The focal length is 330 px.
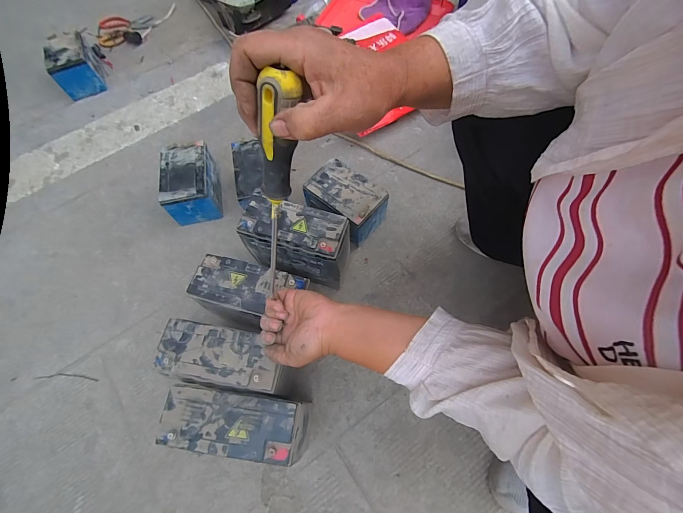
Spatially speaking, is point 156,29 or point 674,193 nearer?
point 674,193

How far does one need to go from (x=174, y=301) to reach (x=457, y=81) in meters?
0.66

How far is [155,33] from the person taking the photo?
1.12 m

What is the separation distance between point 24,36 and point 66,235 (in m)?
0.97

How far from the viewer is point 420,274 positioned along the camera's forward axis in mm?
680

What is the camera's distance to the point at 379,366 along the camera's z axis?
344 mm

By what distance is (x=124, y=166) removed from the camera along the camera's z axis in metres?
0.85

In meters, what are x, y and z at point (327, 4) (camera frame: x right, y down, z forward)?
(-0.044, -0.810, 1.046)

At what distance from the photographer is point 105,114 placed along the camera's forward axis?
949mm

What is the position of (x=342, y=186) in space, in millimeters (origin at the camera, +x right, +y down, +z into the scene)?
(2, -144, 665)

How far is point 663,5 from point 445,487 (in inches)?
24.24

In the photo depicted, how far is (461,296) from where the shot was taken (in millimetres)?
662

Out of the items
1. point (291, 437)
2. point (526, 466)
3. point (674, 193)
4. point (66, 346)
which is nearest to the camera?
point (674, 193)

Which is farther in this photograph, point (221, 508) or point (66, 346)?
point (66, 346)

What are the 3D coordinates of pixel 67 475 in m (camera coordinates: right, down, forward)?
(-0.474, 0.378, 0.562)

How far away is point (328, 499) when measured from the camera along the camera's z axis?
0.53 metres

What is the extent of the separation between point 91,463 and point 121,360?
0.17 metres

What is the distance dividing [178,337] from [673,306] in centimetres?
52.2

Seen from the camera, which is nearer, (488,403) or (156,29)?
(488,403)

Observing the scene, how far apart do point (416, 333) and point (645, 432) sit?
20.7cm

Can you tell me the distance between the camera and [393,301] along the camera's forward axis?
0.66 m

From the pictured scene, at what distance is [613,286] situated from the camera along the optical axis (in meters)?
0.20

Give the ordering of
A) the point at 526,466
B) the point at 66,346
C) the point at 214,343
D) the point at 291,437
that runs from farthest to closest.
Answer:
the point at 66,346
the point at 214,343
the point at 291,437
the point at 526,466
